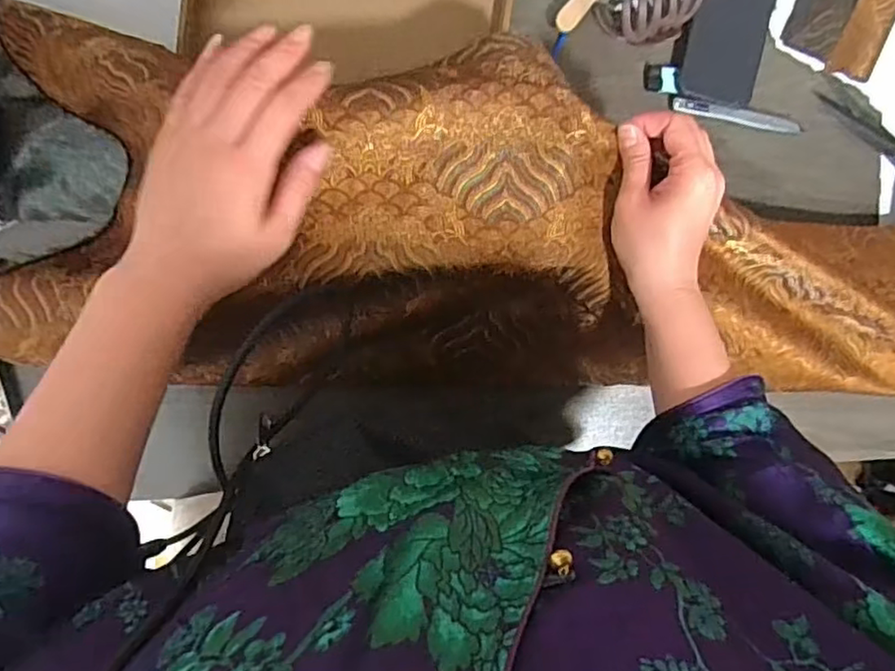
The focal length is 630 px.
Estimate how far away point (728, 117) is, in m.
0.635
